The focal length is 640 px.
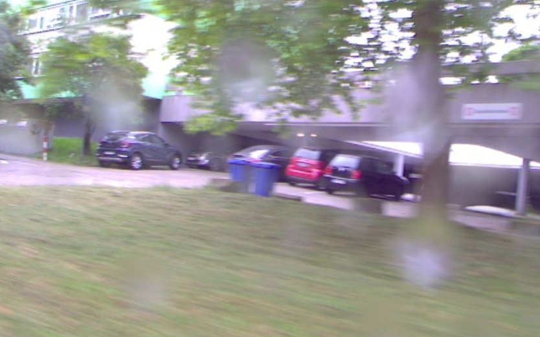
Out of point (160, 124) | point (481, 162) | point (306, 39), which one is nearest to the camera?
point (306, 39)

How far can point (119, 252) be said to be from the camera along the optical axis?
322 inches

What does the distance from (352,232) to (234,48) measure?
13.6 ft

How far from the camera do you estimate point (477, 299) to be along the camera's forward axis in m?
6.83

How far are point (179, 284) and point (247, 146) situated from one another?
1216 inches

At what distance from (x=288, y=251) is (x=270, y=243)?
0.56 meters

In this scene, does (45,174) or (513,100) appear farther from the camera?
(45,174)

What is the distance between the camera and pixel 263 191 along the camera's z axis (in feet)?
58.3

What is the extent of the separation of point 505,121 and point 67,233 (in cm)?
1483

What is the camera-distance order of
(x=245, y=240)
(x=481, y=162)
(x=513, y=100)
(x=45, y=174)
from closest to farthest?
(x=245, y=240), (x=513, y=100), (x=45, y=174), (x=481, y=162)

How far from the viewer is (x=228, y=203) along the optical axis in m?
14.0

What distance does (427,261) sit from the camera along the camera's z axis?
8.69m

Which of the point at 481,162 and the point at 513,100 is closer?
the point at 513,100

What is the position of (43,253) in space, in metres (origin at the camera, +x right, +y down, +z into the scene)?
(-2.63, 0.98, 8.00)

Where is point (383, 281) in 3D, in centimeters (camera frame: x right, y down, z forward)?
(136, 130, 749)

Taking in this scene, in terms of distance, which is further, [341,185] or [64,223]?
[341,185]

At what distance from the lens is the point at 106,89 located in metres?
32.2

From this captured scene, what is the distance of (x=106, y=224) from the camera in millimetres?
10633

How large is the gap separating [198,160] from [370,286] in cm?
2630

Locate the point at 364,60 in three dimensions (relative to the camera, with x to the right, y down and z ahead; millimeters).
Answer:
(2597, -2829, 17502)

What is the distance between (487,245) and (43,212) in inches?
301

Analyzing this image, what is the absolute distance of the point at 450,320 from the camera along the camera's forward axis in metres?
5.89

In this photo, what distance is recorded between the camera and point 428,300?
6552mm
